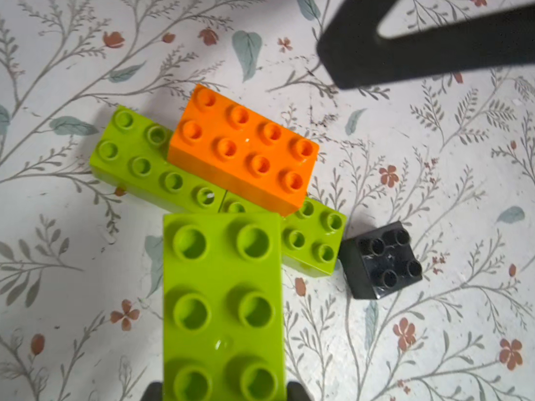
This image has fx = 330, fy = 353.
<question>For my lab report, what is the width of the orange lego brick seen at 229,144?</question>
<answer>36 mm</answer>
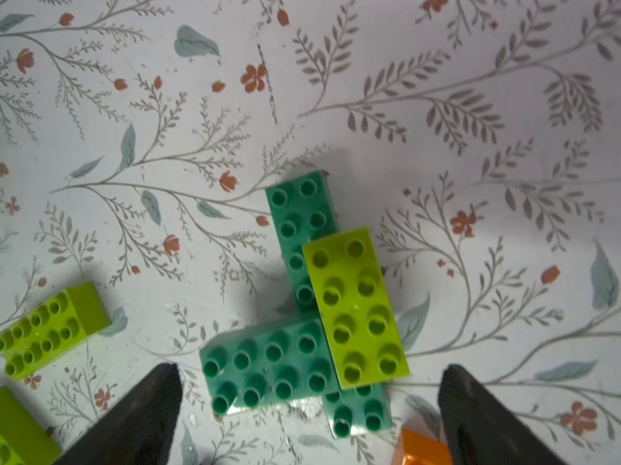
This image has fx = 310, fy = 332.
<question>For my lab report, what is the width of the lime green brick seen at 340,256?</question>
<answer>31 mm</answer>
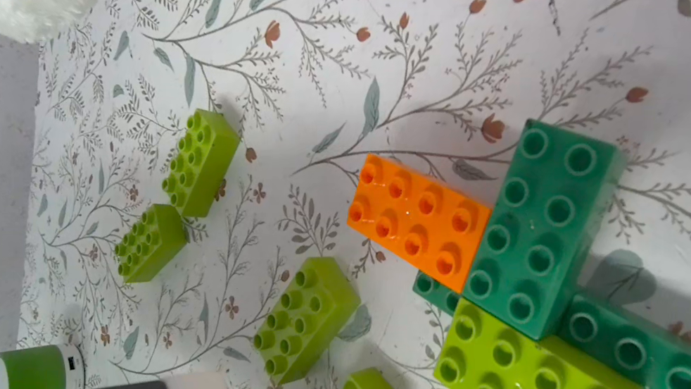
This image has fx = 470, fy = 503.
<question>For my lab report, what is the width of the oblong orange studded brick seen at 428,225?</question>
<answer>31 mm</answer>
